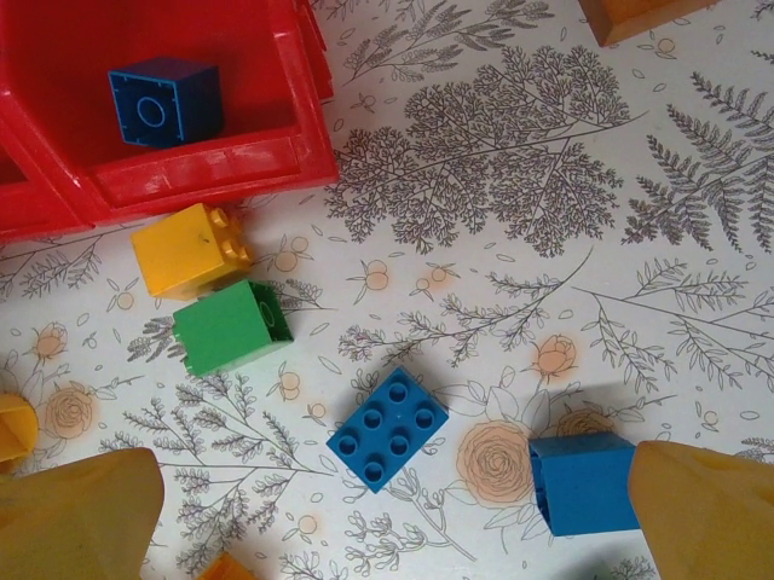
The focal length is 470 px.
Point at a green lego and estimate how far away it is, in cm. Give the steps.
Location: (237, 325)
Edges: (185, 348), (279, 305)
Apparent size = √((279 - 185)² + (348 - 305)²) = 103 px
Real size ≈ 4.8 cm
Distance = focal length · real size / apparent size = 470 · 4.8 / 103 = 21.9 cm
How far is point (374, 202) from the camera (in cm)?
23.9
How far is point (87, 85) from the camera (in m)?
0.218
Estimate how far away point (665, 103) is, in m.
0.228
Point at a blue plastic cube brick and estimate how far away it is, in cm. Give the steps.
Location: (399, 417)
Edges: (349, 467), (425, 391)
Apparent size = √((425 - 349)² + (467 - 391)²) = 107 px
Real size ≈ 4.8 cm
Distance = focal length · real size / apparent size = 470 · 4.8 / 107 = 21.1 cm
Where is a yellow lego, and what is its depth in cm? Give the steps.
Location: (191, 253)
Edges: (143, 272), (241, 233)
Apparent size = √((241 - 143)² + (272 - 233)²) = 105 px
Real size ≈ 4.8 cm
Distance = focal length · real size / apparent size = 470 · 4.8 / 105 = 21.5 cm
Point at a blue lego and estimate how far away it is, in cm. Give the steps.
Location: (582, 470)
Edges: (580, 436), (590, 532)
Apparent size = √((590 - 580)² + (532 - 436)²) = 97 px
Real size ≈ 3.8 cm
Distance = focal length · real size / apparent size = 470 · 3.8 / 97 = 18.4 cm
